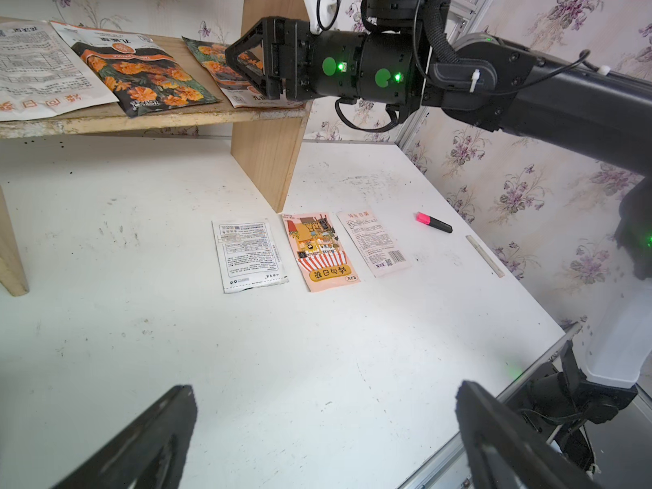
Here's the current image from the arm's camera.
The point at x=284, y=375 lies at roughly 0.384 m from the camera.
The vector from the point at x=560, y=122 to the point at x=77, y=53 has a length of 0.483 m.
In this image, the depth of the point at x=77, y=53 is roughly 0.299 m.
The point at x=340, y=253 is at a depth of 0.561 m.
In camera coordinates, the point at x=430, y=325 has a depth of 0.526 m.
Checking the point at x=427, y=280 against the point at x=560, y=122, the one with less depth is the point at x=560, y=122.
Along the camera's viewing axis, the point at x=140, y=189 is 0.492 m out.
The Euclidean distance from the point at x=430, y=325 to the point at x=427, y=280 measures 0.106 m.
